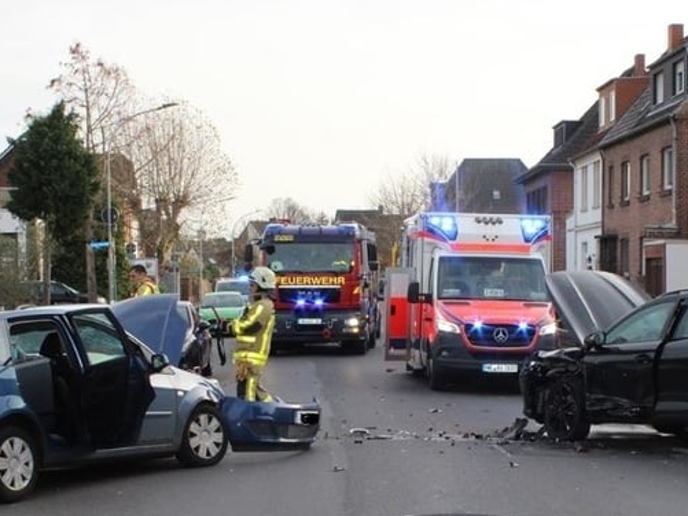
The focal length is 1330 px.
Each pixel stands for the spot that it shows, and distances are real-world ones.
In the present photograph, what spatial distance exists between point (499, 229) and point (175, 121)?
43792 mm

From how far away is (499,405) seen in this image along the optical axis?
18.9 m

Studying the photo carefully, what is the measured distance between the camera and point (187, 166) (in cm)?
6478

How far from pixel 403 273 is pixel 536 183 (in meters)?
39.3

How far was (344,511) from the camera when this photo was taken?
977 centimetres

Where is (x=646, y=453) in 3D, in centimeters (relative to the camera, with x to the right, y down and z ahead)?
(308, 199, 1334)

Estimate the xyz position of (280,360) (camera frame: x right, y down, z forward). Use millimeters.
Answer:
(-1441, 2343, 30481)

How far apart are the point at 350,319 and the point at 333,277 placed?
1.04 metres

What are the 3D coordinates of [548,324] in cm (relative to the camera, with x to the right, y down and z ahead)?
(319, 104, 2060)

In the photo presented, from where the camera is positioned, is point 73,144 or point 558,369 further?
point 73,144

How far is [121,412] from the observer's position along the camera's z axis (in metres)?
11.5

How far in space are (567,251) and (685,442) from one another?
43303 millimetres

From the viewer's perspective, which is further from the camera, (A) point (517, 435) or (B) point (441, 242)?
(B) point (441, 242)

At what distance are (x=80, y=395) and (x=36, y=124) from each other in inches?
1367

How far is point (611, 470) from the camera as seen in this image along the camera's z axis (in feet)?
39.7

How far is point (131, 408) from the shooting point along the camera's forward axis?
11.7m

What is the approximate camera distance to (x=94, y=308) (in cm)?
1163

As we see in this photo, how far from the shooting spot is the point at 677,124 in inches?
1551

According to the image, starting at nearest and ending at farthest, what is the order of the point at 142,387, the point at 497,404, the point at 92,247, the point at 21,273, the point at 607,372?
the point at 142,387, the point at 607,372, the point at 497,404, the point at 21,273, the point at 92,247

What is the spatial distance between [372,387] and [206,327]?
382 centimetres

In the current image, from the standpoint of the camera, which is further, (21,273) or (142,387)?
(21,273)

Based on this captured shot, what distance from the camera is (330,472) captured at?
11944mm

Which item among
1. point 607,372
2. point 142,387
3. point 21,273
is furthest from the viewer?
point 21,273
